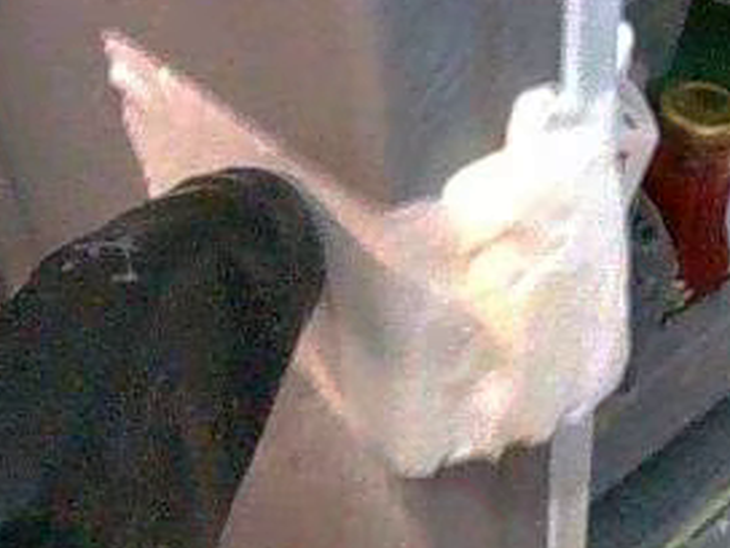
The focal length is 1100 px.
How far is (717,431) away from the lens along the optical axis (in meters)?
0.55

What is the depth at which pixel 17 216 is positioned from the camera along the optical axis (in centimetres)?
25.1

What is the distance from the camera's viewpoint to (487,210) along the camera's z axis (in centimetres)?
10.3

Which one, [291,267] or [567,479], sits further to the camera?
[567,479]

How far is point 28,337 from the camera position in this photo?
7.4 centimetres

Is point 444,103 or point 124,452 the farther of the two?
point 444,103

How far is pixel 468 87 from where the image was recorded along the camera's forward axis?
0.317 feet

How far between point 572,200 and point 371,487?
0.05 metres

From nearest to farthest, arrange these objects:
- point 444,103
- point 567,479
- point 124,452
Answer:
1. point 124,452
2. point 444,103
3. point 567,479

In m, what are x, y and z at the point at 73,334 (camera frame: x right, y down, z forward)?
(-0.018, 0.004, 0.074)

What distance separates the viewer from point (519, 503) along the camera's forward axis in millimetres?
144

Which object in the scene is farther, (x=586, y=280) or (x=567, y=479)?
(x=567, y=479)

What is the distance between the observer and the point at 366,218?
103 millimetres

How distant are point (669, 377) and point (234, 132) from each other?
414mm

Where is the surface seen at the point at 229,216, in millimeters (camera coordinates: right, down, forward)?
(-11, -5, 96)

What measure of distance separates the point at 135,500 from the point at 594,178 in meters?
0.05

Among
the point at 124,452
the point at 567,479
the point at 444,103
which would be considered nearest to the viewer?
the point at 124,452

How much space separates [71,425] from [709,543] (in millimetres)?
497

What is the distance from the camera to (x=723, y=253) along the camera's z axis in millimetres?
482

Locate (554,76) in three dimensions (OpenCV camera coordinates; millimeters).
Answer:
(18, -18, 100)

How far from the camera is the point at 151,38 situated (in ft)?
0.41

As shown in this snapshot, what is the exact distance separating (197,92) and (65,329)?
5.1 centimetres
